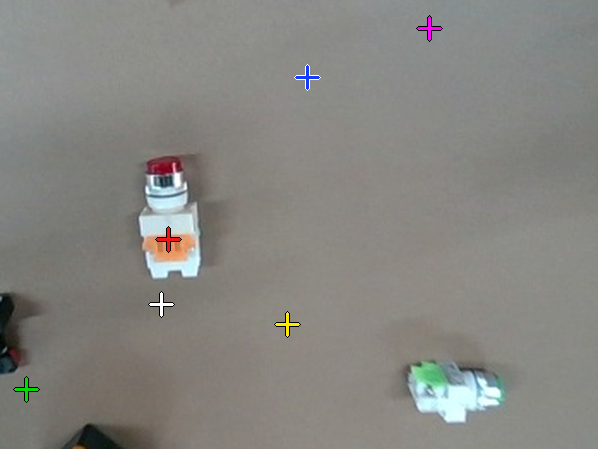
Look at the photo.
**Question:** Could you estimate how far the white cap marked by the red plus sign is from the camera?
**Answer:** 17.5 inches

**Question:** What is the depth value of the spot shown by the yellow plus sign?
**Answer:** 19.7 inches

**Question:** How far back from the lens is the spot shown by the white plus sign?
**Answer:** 19.3 inches

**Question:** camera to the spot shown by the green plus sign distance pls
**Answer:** 20.1 inches

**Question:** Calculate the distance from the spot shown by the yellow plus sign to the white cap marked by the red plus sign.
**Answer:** 4.6 inches

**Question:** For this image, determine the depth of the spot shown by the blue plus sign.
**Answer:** 17.4 inches

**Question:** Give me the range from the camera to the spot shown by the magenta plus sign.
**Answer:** 17.2 inches

